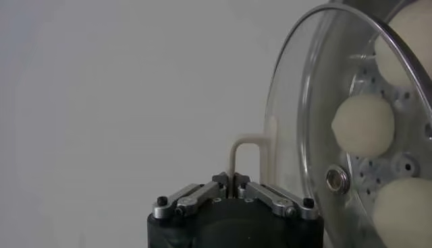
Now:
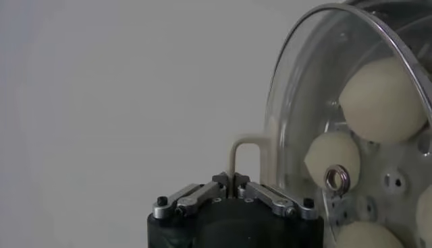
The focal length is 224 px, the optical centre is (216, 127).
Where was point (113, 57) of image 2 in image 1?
[124, 38]
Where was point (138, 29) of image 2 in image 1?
[149, 10]
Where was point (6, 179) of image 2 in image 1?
[17, 165]
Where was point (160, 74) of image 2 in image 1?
[172, 54]
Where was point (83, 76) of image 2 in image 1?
[93, 58]
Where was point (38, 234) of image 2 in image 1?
[49, 221]
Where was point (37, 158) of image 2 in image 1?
[48, 143]
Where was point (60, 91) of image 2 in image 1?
[70, 74]
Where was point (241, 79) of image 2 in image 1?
[255, 58]
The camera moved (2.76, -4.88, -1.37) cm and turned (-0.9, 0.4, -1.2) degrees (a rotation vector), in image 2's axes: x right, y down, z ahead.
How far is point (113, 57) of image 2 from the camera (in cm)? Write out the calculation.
Same point in image 1: (124, 38)
Lens distortion: small
Without the rotation = (124, 38) rotated by (0.9, -0.4, 1.2) degrees = (124, 32)
Parallax in y = 32 - 57 = -25 px
Pixels from centre = 32 - 127 = -95 px
Depth = (focal length * move down - pixels from centre * move ahead) / parallax = (224 * (-4.88) - (-95) * (-1.37)) / (-25) = (-1093.12 - 130.15) / (-25) = -1223.27 / (-25) = 48.9 cm
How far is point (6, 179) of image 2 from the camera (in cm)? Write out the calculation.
Same point in image 1: (17, 165)
Lens distortion: small
Without the rotation = (17, 165) rotated by (0.9, -0.4, 1.2) degrees = (14, 157)
Parallax in y = 157 - 179 = -22 px
Pixels from centre = 157 - 127 = 30 px
Depth = (focal length * move down - pixels from centre * move ahead) / parallax = (224 * (-4.88) - 30 * (-1.37)) / (-22) = (-1093.12 - (-41.1)) / (-22) = -1052.02 / (-22) = 47.8 cm
